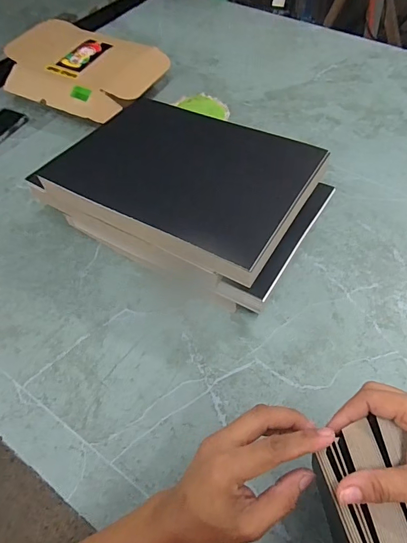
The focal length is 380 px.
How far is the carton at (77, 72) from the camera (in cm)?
90.7
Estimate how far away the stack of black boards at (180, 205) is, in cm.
64.3
